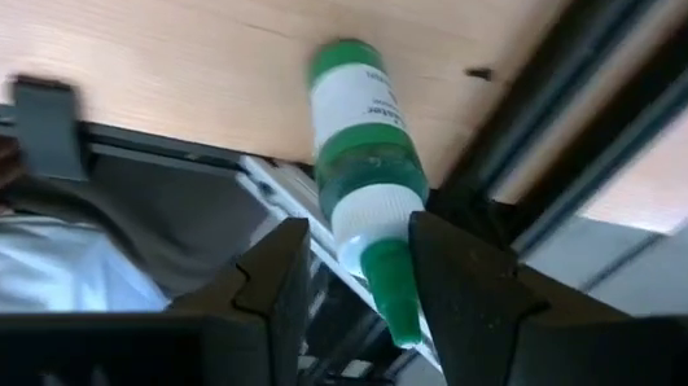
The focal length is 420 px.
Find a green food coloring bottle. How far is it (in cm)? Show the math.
Location: (356, 141)
Edge pixels: (323, 210), (426, 175)
Size in pixels = √((426 - 323)² + (210 - 175)²) = 109 px
Actual size ≈ 3.3 cm
Distance = focal length × actual size / size in pixels = 420 × 3.3 / 109 = 12.7 cm
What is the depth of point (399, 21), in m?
0.161
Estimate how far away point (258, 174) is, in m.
0.207
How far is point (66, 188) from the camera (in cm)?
47.8
